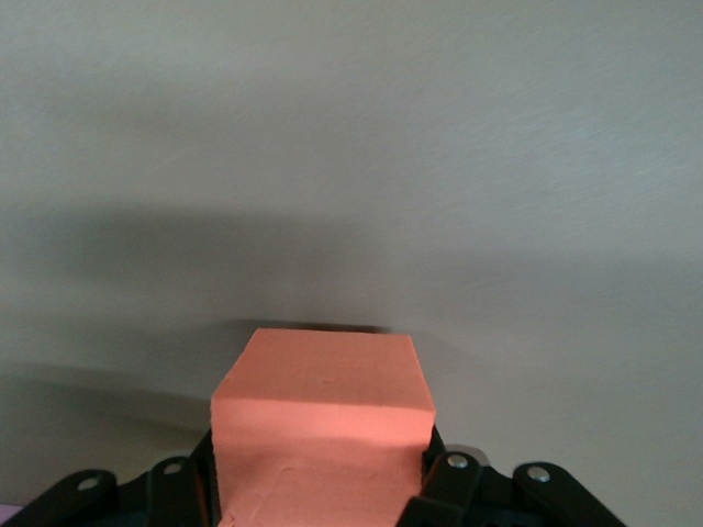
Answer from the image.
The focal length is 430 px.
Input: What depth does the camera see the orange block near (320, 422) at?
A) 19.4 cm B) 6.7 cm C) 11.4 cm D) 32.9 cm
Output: C
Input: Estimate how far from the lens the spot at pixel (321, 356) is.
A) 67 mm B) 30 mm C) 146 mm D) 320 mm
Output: C
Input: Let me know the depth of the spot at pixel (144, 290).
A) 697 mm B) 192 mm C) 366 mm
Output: B
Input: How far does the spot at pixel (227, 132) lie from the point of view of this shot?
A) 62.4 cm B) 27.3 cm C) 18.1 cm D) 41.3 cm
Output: C
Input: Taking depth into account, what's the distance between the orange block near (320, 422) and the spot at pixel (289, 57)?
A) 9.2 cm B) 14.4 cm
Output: B
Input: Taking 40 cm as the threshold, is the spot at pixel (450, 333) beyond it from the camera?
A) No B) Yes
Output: A
